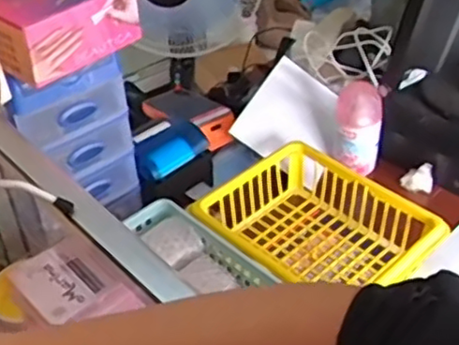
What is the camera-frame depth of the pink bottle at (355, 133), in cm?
93.4
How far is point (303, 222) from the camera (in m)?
0.770
